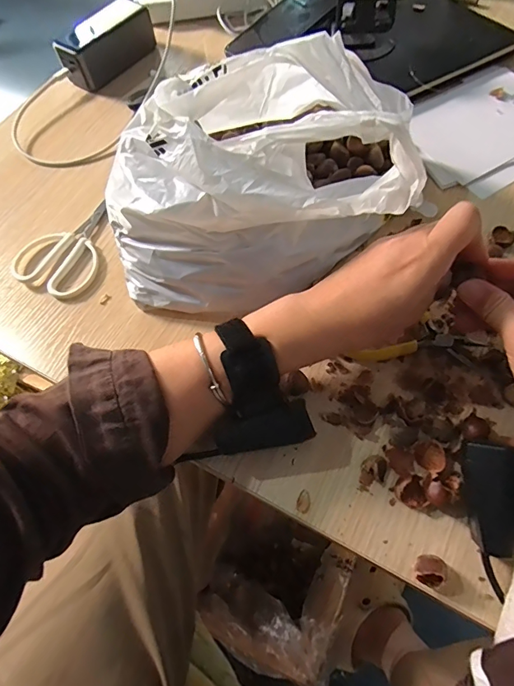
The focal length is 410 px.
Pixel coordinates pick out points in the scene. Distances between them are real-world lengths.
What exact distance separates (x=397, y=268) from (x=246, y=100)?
0.796 feet

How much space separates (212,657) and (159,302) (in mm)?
478

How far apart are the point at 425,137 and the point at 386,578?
79.4 cm

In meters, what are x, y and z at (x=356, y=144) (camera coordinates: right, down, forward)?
(0.102, -0.202, 0.422)

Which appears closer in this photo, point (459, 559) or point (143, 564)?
point (459, 559)

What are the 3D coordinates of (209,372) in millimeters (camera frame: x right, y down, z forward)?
(-33, 21, 289)

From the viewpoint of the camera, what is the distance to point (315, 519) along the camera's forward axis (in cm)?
30.3

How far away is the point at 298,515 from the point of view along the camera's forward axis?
306 mm

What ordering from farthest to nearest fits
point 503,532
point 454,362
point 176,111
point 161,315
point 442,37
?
point 442,37 > point 161,315 > point 454,362 > point 176,111 > point 503,532

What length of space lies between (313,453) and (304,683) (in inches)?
18.91

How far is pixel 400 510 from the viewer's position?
303mm

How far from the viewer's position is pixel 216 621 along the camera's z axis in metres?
0.658

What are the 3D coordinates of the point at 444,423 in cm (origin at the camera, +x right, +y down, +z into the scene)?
(14.5, 6.3, 32.1)

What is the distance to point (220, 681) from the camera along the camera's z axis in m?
0.523

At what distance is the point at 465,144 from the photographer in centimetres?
46.3

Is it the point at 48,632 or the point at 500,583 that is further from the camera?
the point at 48,632

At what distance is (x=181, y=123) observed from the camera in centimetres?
30.2

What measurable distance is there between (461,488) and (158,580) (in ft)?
1.131

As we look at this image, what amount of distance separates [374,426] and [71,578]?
0.362 m

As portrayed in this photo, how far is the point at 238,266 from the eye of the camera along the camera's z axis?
1.161ft

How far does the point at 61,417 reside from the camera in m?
0.271

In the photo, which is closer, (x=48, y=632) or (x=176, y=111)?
(x=176, y=111)

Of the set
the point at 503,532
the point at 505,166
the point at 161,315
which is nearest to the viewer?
the point at 503,532
